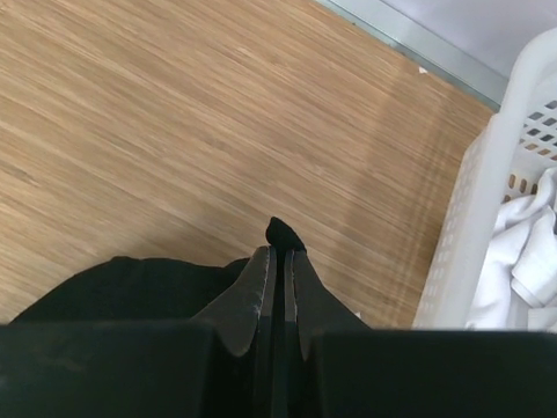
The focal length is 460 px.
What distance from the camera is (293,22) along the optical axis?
1.003 feet

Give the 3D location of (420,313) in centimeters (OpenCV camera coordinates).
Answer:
(8.9, 6.5, 28.2)

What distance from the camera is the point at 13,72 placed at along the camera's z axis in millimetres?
275

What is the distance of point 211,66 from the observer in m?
0.295

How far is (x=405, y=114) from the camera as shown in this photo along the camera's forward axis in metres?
0.315

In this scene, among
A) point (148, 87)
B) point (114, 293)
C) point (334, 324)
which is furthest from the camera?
point (148, 87)

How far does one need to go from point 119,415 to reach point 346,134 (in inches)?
11.36

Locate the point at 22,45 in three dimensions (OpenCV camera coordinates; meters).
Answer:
(-0.156, -0.100, 0.277)

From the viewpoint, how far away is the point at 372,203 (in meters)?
0.307

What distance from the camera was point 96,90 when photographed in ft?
0.926

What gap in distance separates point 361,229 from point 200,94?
0.454ft

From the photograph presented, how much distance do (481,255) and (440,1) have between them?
19.3cm

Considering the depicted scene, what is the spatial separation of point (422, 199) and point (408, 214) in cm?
1.5

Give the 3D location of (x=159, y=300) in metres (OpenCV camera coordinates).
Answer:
(-0.069, 0.053, 0.266)

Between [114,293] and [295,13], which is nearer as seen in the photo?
[114,293]

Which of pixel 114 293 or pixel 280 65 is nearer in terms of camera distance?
pixel 114 293

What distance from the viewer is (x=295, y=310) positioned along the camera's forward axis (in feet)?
0.297

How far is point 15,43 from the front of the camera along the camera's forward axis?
0.907ft

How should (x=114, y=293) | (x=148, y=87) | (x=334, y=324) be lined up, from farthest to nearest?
(x=148, y=87)
(x=114, y=293)
(x=334, y=324)

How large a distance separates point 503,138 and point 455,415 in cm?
20.8

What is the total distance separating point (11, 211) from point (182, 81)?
12.9cm

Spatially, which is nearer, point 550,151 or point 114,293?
point 114,293

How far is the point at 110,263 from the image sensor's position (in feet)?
0.905
